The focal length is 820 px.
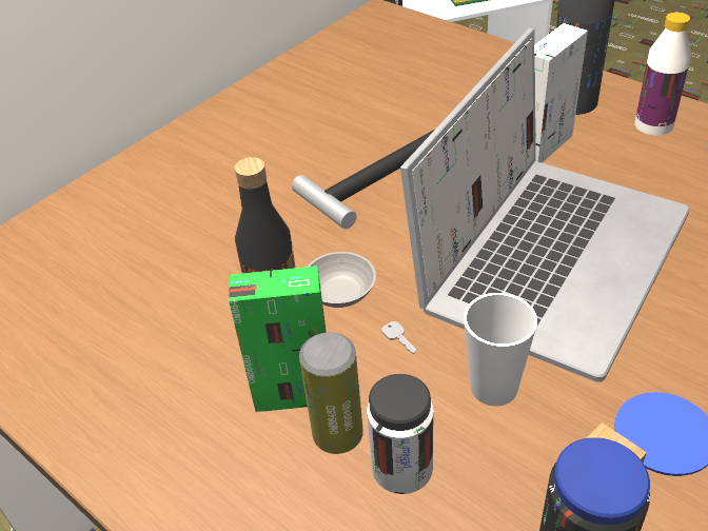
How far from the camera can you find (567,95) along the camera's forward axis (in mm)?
1133

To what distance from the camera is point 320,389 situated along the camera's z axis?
762 millimetres

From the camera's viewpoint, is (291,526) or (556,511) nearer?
(556,511)

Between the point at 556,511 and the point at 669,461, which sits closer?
the point at 556,511

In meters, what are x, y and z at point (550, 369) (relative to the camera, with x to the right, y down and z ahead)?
(0.215, 0.114, 0.900)

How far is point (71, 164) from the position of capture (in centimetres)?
119.3

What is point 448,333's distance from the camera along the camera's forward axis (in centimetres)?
94.7

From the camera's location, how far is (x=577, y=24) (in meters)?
1.152

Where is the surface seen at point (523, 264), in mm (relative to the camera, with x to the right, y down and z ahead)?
(206, -1, 1002)

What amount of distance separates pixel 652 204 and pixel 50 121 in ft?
2.696

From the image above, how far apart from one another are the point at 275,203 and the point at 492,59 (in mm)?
494

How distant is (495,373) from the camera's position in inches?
32.40

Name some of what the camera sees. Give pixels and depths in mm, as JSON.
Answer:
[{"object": "box", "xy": [557, 86], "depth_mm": 1098}, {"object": "can", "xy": [332, 392], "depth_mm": 764}, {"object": "bottle", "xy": [664, 77], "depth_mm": 1135}, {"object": "bowl", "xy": [343, 278], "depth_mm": 1017}]

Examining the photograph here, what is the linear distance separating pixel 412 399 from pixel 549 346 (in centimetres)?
24.2

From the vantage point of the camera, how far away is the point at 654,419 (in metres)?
0.840

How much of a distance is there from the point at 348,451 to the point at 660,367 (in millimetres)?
352

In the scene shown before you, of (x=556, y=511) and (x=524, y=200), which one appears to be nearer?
(x=556, y=511)

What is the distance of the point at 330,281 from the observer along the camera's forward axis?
3.329 feet
